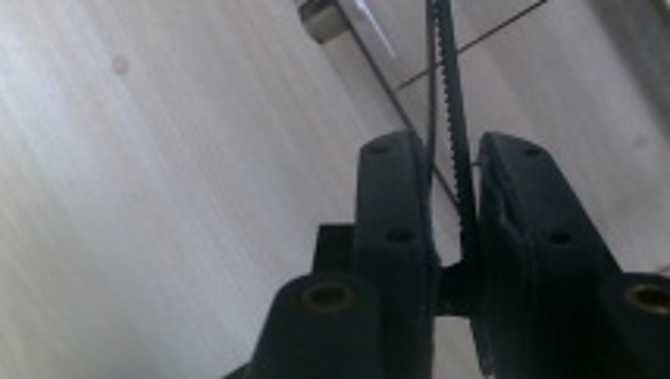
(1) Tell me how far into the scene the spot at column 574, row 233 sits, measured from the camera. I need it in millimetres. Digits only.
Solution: 80
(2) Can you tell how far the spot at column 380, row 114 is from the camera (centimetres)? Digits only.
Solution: 20.4
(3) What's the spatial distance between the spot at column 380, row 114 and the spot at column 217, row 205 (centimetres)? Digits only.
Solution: 6.0
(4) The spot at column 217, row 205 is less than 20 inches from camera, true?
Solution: yes
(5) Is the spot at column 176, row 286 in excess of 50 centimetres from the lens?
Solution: no
